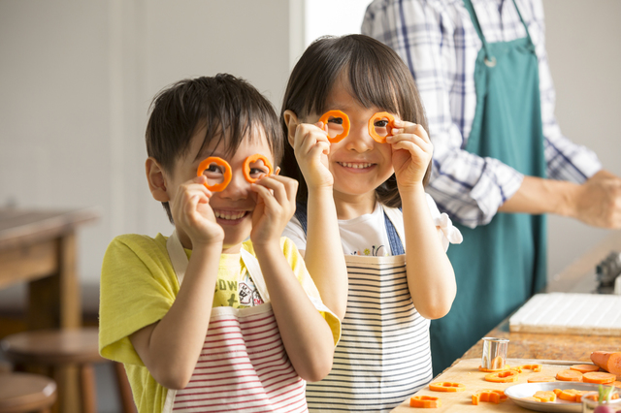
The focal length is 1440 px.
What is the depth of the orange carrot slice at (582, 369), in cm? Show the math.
Endpoints: (569, 368), (599, 368)
Real size ≈ 3.9 cm
Size in pixels = 599 - 569 = 30 px
Distance = focal length · real size / size in pixels = 1440 · 3.9 / 30 = 187.2 cm
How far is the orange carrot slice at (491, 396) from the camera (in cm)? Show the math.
Endpoints: (471, 398), (506, 396)
Real size ≈ 4.3 cm
Size in pixels = √((506 - 471)² + (398 - 396)²) = 35 px
Distance = focal length · real size / size in pixels = 1440 · 4.3 / 35 = 176.9 cm
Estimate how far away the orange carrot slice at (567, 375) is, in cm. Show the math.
Endpoints: (556, 374), (582, 376)
Real size ≈ 3.4 cm
Size in pixels = √((582 - 556)² + (376 - 374)²) = 26 px
Distance = focal length · real size / size in pixels = 1440 · 3.4 / 26 = 188.3 cm
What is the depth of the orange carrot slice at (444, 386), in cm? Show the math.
Endpoints: (428, 386), (465, 386)
Real size ≈ 4.6 cm
Size in pixels = 465 - 428 = 37 px
Distance = focal length · real size / size in pixels = 1440 · 4.6 / 37 = 179.0 cm
